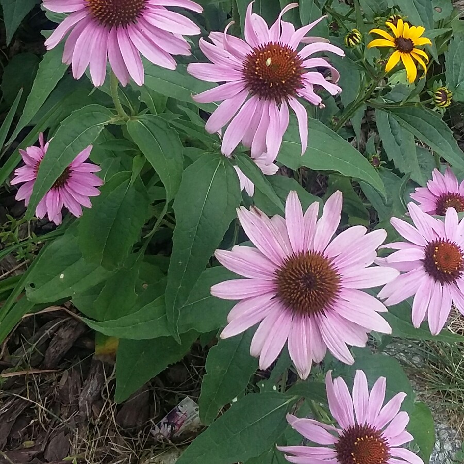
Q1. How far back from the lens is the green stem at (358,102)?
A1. Estimated at 518 mm.

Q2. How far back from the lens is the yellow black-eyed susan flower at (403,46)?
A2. Estimated at 489 mm.

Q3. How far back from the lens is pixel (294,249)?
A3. Estimated at 382 mm.

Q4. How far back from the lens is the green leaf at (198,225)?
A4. Estimated at 387 mm.

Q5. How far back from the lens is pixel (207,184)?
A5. Estimated at 394 mm.

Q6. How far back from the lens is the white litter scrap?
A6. Estimated at 572 mm.

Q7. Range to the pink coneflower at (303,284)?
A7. Roughly 373 mm.

